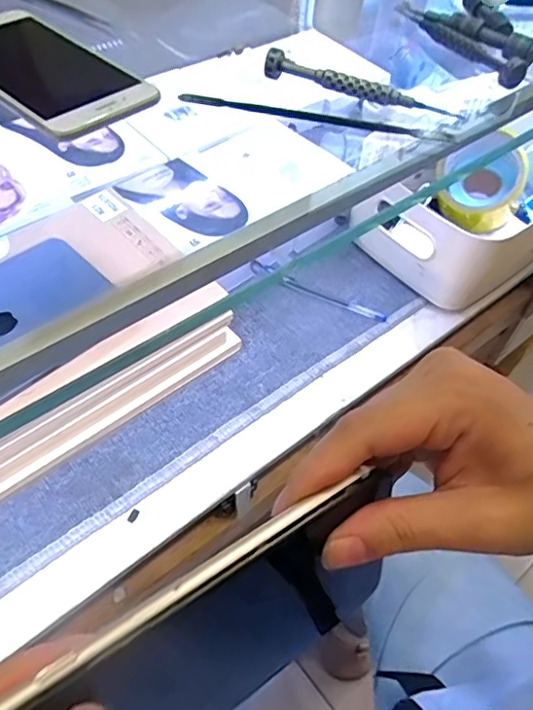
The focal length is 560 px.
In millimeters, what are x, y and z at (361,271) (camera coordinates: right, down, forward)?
(112, -98, 660)

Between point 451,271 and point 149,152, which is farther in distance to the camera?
point 149,152

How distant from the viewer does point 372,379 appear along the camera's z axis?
57.2cm

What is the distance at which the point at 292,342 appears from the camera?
590 millimetres

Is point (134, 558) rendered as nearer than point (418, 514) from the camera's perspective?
No

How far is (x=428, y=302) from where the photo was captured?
2.072ft

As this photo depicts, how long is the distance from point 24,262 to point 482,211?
470 mm

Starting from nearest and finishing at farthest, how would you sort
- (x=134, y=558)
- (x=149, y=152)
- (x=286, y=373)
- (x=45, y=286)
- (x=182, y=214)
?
(x=134, y=558) → (x=45, y=286) → (x=286, y=373) → (x=182, y=214) → (x=149, y=152)

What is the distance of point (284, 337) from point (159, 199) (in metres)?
0.212

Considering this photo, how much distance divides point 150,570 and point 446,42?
0.495 m

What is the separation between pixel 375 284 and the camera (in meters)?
0.649

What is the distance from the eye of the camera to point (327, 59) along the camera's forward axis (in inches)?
32.83

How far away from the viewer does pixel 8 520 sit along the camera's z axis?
463mm

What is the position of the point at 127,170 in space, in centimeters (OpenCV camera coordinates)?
(-16.4, -21.9, 66.4)

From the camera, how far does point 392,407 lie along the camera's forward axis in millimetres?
186

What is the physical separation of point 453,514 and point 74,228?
47.7 centimetres

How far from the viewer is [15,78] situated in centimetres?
71.1

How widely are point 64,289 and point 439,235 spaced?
364mm

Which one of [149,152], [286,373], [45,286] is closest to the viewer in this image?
[45,286]

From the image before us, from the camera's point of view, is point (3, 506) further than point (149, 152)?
No

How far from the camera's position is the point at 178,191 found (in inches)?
25.60

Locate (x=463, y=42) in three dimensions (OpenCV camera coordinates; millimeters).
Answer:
(139, -220, 394)

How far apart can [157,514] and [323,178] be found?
45.6 cm
